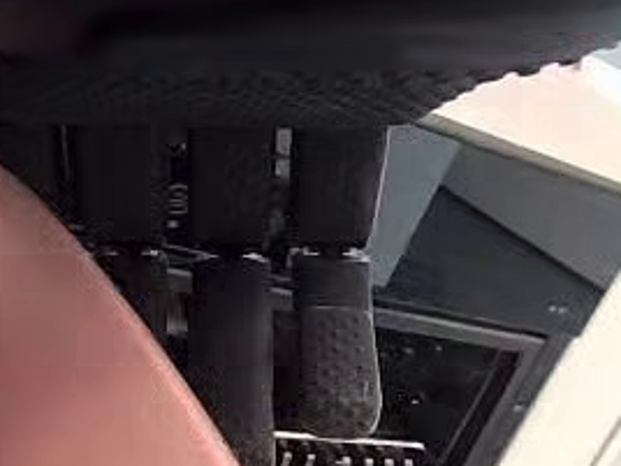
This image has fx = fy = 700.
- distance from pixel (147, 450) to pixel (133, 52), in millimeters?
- Between pixel (147, 450) and pixel (133, 52), the distance is 42 millimeters.
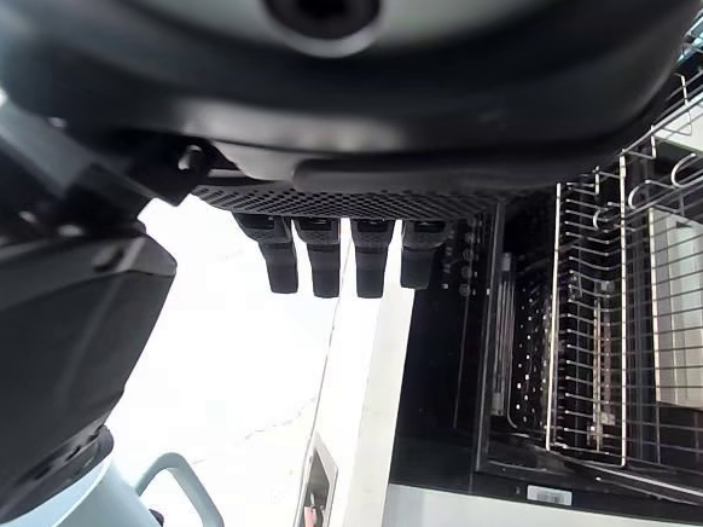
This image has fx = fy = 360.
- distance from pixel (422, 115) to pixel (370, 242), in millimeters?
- Between pixel (422, 115) and pixel (370, 242), the distance is 96 millimeters.
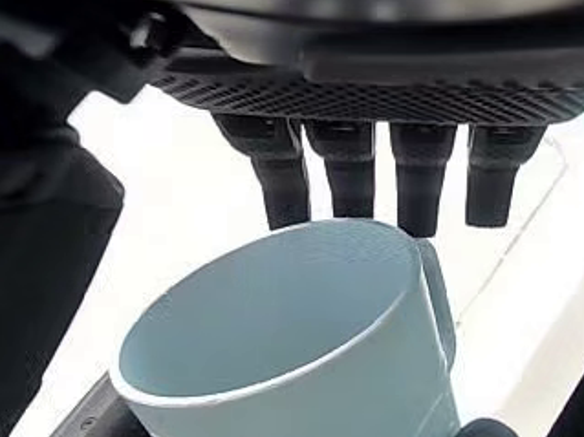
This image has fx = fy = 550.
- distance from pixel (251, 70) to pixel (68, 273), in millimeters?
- Between pixel (251, 70) and pixel (68, 273), the distance is 36 millimeters.
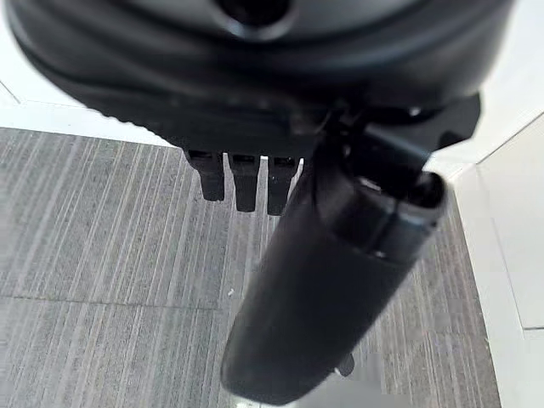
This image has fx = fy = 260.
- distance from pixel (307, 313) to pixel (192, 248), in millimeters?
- Between pixel (307, 313) and pixel (192, 248), the distance is 617 millimeters.
